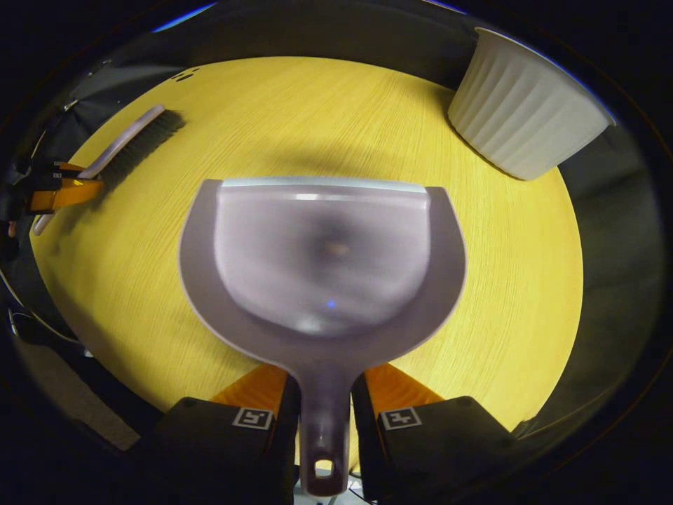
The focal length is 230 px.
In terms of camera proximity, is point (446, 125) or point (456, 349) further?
point (446, 125)

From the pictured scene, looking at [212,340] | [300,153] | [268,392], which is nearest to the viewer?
[268,392]

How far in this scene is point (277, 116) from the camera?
0.732 feet

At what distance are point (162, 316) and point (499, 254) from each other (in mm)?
336

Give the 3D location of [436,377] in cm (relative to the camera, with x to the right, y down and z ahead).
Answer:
(8.9, 12.2, 15.2)

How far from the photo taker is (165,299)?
0.153m

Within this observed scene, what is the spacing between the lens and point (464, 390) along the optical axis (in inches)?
5.86

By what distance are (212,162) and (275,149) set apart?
7.1 centimetres

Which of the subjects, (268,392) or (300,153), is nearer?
(268,392)

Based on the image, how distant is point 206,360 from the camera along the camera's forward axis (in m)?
0.142

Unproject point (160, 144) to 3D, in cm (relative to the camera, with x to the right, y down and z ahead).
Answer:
(-24.0, -17.3, 20.1)

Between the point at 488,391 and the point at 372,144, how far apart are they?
1.075ft

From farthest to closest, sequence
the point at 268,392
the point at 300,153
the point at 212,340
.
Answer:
1. the point at 300,153
2. the point at 212,340
3. the point at 268,392

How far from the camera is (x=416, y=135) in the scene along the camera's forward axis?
9.12 inches

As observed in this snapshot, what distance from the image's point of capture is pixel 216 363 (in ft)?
0.469

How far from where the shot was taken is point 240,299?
149 millimetres

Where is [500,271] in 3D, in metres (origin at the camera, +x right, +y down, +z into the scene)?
(0.172, 0.020, 0.187)

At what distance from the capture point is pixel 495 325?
170 mm

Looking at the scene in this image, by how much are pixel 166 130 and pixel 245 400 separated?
0.347 m

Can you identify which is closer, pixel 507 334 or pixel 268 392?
pixel 268 392

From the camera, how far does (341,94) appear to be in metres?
0.248

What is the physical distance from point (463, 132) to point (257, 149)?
267 mm

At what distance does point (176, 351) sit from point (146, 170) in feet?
0.802
